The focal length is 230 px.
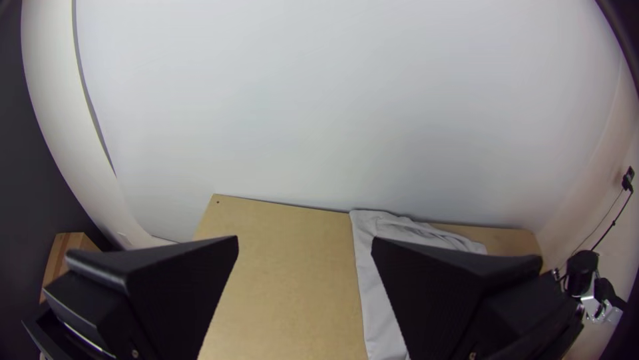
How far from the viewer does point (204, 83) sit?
38.0 centimetres

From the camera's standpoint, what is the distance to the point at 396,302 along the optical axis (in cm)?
8.0

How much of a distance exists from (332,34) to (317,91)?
4.31 inches

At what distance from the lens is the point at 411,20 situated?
27.7 cm

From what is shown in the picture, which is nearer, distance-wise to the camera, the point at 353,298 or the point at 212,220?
the point at 353,298

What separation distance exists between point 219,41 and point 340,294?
532 mm

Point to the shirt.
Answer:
[373, 267]

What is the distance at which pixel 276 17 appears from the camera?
297mm

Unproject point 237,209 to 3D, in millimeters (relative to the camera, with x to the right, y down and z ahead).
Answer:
(-169, 67, 558)

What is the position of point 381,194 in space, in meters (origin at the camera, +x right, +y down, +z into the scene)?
(0.193, 0.029, 0.559)

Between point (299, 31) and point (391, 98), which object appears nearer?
point (299, 31)

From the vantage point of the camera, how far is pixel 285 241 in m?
0.511

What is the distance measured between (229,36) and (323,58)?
6.50 inches

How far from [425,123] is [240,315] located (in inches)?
20.62

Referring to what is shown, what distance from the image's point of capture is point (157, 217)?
71.0 centimetres

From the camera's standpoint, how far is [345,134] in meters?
0.448

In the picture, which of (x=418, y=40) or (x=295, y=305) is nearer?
(x=418, y=40)

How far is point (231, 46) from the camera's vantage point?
0.332 metres
